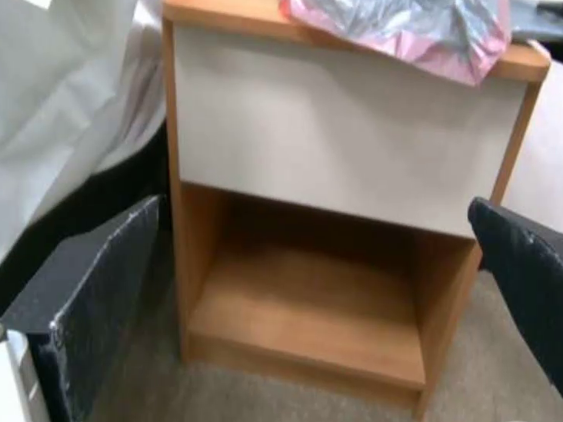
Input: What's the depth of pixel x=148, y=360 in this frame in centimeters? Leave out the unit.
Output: 62
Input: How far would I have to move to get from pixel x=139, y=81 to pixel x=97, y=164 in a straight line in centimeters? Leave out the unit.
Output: 11
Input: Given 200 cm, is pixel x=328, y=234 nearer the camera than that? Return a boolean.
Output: True
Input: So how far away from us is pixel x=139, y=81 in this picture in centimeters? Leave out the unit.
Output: 47
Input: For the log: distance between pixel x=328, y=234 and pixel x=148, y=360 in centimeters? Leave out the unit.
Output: 38
